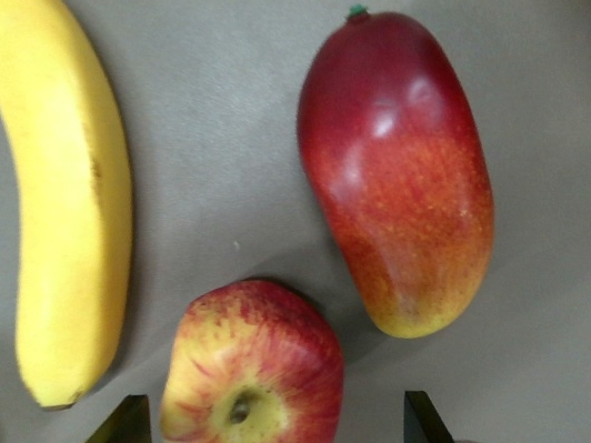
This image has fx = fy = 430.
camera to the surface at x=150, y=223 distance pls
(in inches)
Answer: 7.5
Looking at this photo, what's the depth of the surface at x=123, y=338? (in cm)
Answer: 19.5
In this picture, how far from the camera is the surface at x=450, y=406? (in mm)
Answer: 205
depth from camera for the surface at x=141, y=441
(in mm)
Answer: 141
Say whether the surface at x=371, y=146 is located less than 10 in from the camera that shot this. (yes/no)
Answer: Yes.
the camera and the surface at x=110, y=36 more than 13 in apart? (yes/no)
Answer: No.
